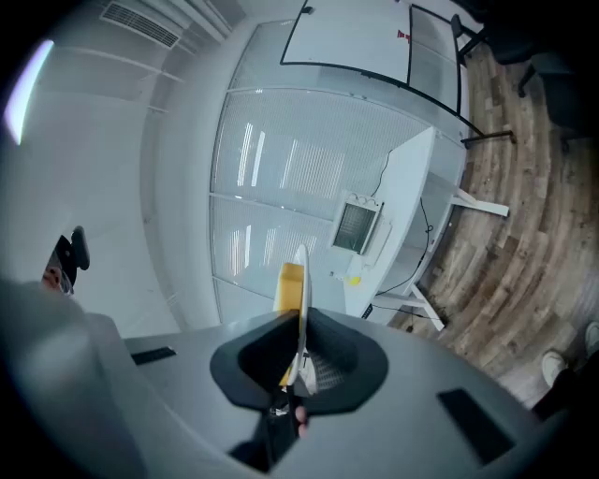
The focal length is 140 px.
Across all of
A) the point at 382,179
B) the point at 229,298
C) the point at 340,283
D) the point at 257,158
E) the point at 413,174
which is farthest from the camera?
the point at 229,298

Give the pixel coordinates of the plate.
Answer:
(304, 272)

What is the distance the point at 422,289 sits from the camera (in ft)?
3.686

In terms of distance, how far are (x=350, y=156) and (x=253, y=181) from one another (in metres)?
0.873

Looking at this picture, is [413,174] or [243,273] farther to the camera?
[243,273]

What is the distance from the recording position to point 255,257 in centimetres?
149.2

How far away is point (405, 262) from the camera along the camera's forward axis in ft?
3.968

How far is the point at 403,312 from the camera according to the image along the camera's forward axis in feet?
4.124

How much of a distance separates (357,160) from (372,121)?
0.357 m

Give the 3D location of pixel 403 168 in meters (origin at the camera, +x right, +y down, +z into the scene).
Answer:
(0.547, -0.377, 0.620)

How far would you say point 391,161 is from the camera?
2.656 ft

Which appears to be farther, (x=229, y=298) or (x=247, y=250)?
(x=229, y=298)

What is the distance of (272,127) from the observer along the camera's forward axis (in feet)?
3.343

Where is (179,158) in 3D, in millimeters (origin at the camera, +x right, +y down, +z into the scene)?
(-1448, -945, 1216)

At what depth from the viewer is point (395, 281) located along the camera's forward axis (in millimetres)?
1293

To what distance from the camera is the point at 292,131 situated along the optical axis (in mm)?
1009

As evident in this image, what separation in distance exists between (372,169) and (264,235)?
1145 mm

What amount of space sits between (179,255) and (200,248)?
58.0cm

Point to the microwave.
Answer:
(357, 226)
